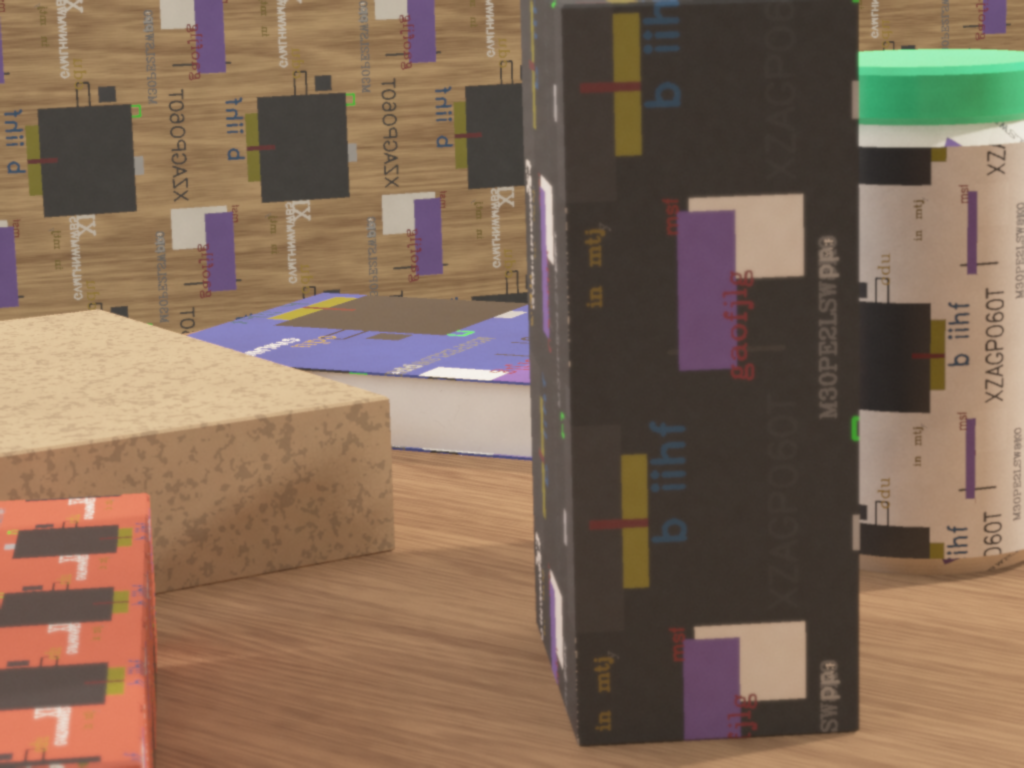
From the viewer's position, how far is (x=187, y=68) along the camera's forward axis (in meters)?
3.891

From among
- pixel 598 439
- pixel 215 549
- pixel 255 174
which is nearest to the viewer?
pixel 598 439

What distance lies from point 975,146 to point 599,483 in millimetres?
171

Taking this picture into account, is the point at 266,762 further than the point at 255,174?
No

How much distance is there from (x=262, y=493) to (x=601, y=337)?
0.185m

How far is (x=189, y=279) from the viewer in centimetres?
394.8

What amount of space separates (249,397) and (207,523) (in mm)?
45

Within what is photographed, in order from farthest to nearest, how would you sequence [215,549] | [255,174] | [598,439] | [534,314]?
[255,174] → [215,549] → [534,314] → [598,439]

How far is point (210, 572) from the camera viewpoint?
694 millimetres

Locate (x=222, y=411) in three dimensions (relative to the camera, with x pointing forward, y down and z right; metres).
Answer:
(0.701, 0.007, -0.079)

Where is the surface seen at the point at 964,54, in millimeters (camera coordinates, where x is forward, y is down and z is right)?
(697, -89, 122)

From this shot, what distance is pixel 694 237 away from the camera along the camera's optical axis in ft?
1.765

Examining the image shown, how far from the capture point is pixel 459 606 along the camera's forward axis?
0.668 metres

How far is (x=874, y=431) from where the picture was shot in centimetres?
67.6

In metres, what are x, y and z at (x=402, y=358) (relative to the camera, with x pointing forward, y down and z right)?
(0.875, -0.009, -0.037)

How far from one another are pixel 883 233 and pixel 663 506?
0.148 m

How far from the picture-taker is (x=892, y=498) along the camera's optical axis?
67.8cm

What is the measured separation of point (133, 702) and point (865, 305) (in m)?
0.266

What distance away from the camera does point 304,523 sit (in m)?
0.707

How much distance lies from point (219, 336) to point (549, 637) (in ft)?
1.123

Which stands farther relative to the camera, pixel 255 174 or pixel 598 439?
pixel 255 174

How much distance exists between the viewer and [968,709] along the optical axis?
0.576 m
